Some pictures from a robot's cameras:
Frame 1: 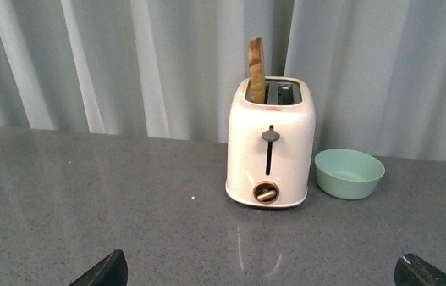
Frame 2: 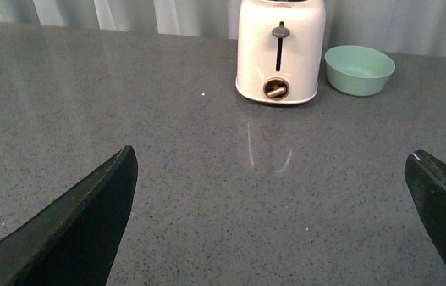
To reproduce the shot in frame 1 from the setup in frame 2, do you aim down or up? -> Up
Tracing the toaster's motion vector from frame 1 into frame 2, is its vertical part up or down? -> Up
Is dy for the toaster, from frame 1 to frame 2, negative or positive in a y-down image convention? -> Negative
